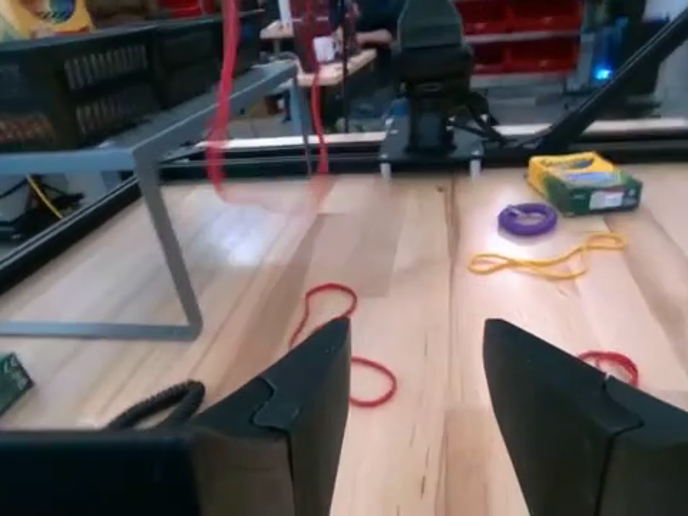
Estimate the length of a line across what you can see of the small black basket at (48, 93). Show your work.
Physical span ≈ 5.7 cm
Edge pixels: (28, 40), (40, 150)
Span in pixels = sqrt((40 - 28)^2 + (150 - 40)^2) = 111 px
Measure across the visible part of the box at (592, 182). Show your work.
Physical span ≈ 9.5 cm
Edge pixels: (534, 187), (637, 179)
Span in pixels = sqrt((637 - 534)^2 + (187 - 179)^2) = 103 px
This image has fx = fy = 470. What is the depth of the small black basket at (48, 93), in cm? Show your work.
Depth = focal length * physical span / span in pixels = 470 * 5.7 / 111 = 24.1 cm
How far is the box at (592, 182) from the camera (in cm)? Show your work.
Depth = focal length * physical span / span in pixels = 470 * 9.5 / 103 = 43.3 cm
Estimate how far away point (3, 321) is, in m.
0.363
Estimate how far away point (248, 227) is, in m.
0.478
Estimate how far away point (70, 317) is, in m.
0.361
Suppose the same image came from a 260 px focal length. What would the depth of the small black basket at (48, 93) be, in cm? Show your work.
Depth = focal length * physical span / span in pixels = 260 * 5.7 / 111 = 13.4 cm
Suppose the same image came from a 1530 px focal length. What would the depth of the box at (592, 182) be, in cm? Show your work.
Depth = focal length * physical span / span in pixels = 1530 * 9.5 / 103 = 141.1 cm
